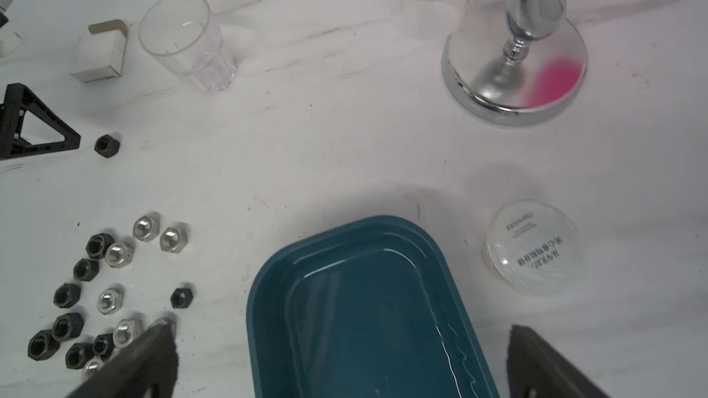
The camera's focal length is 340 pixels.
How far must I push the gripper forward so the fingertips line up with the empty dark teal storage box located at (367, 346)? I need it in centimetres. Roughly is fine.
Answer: 14
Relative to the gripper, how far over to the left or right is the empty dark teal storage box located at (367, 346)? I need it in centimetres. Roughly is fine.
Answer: right 2
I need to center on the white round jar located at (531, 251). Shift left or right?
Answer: right
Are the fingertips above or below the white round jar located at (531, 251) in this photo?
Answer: below
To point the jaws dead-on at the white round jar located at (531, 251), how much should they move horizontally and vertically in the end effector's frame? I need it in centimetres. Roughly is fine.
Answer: right 15, down 10
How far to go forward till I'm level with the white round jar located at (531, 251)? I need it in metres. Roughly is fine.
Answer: 0.14
